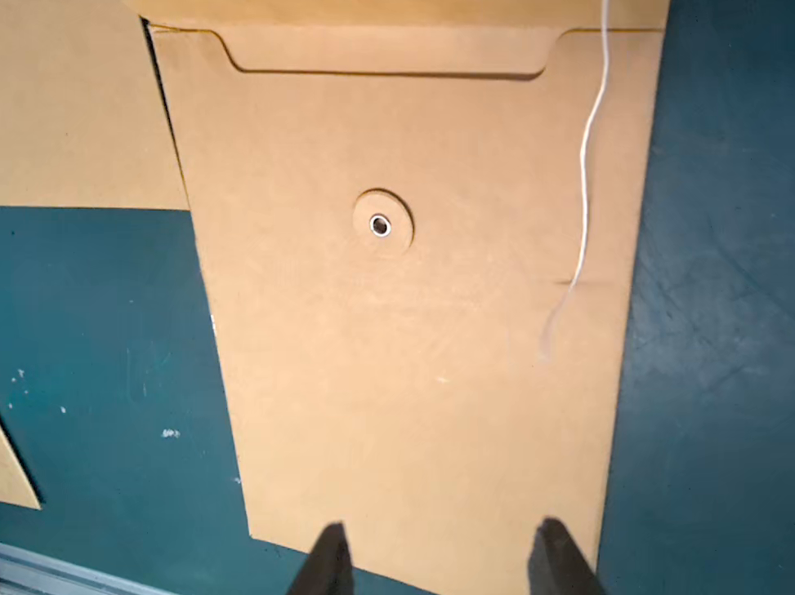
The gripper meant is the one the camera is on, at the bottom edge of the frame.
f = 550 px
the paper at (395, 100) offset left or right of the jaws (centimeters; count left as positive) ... 1.4
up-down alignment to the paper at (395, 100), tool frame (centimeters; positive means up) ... 4.8
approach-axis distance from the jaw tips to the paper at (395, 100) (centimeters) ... 11.7
